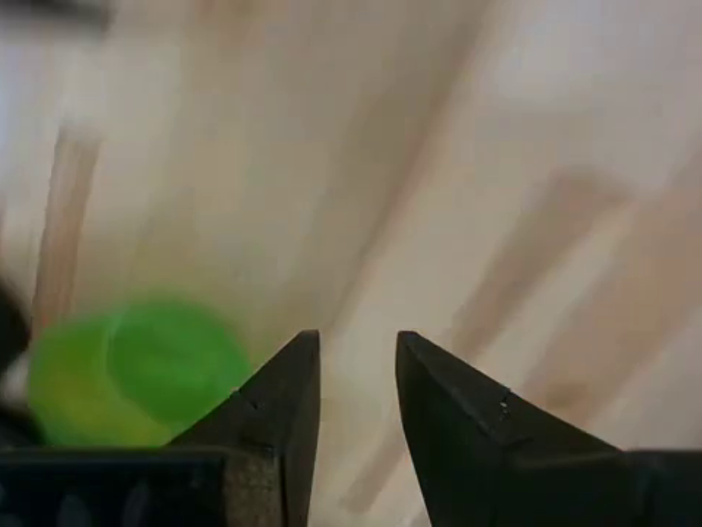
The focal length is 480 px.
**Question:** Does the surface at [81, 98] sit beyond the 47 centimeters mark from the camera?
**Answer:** No.

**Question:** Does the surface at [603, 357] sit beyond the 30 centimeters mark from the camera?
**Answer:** No.

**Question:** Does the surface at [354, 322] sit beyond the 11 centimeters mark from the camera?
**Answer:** Yes.

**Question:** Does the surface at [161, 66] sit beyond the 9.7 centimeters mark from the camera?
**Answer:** Yes.

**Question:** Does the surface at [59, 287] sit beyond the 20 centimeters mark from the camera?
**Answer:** Yes.

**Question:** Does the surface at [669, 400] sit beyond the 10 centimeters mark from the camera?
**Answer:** Yes.

